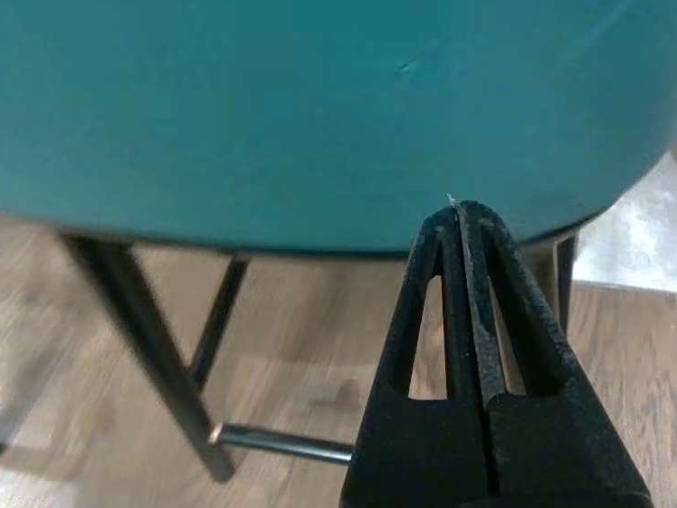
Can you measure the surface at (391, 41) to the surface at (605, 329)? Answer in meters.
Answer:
Best guess: 0.698 meters.
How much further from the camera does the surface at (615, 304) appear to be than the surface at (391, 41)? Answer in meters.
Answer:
My estimate is 0.606 meters.
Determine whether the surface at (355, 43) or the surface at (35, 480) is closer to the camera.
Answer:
The surface at (355, 43), I think.
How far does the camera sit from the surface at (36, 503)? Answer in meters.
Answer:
It's about 0.784 meters away.
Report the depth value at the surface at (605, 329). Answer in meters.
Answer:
It's roughly 0.740 meters from the lens.
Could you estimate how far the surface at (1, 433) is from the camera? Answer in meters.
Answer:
Looks like 0.850 meters.
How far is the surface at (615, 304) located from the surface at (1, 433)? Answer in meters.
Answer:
Close to 0.848 meters.
